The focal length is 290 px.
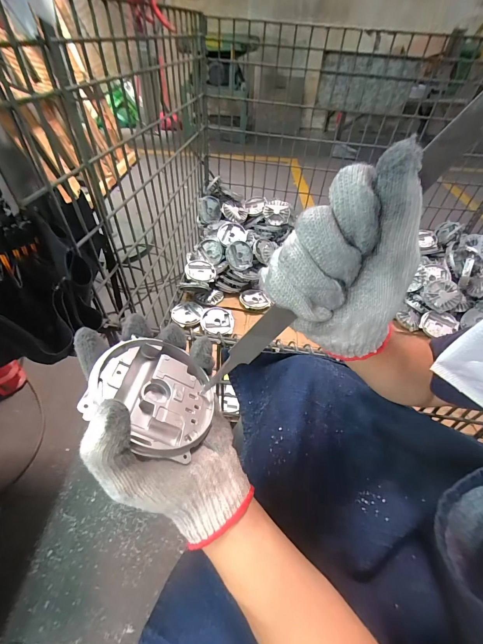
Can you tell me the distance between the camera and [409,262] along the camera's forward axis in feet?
0.618

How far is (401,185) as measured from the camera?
0.546ft

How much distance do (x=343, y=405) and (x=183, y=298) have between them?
2.534 feet

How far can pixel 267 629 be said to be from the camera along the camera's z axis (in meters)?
0.216

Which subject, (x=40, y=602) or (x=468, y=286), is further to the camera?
(x=468, y=286)

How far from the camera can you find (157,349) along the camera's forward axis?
284 mm

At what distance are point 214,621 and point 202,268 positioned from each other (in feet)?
3.128

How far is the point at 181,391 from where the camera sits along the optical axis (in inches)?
10.45

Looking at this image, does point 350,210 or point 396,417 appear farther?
point 396,417

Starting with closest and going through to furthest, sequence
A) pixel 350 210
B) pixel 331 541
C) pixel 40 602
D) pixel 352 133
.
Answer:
pixel 350 210, pixel 331 541, pixel 40 602, pixel 352 133

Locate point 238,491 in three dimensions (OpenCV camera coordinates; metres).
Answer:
(-0.002, 0.143, 0.243)

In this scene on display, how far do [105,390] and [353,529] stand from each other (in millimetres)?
328

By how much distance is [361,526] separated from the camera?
346mm

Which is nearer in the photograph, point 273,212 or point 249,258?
point 249,258

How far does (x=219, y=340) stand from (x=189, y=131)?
927 mm

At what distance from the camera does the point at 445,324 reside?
96.2 centimetres

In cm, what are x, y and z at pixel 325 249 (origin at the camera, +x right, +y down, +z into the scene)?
(5.3, -4.6, 18.3)

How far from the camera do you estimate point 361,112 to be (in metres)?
1.009

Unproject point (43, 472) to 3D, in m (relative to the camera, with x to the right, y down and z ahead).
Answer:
(-0.535, 0.407, 0.780)

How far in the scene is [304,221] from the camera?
0.182 meters

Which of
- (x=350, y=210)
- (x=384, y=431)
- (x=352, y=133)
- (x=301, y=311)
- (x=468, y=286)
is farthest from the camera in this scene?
(x=352, y=133)

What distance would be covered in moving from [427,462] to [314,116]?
1.116 m

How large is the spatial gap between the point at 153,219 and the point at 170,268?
8.18 inches
